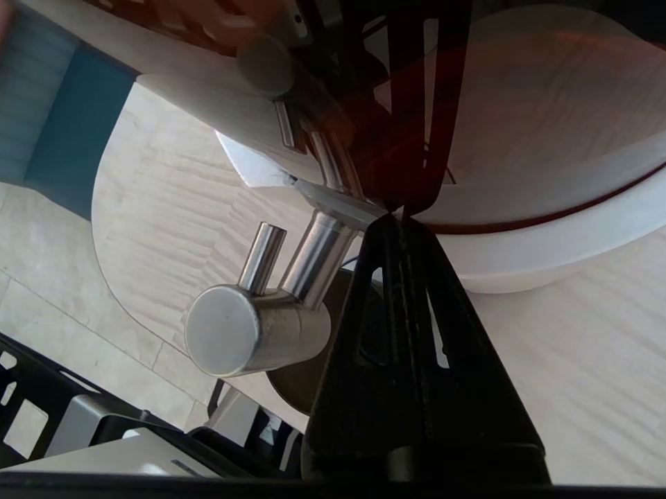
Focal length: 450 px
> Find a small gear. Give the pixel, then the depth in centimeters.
I don't see the small gear anywhere in the frame.
> Find the tap and give the pixel.
254,332
> Depth-wise, the spot at 556,454 or the spot at 75,91: which comes first?
I'd say the spot at 556,454.
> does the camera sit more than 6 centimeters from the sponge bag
There isn't a sponge bag in this view.
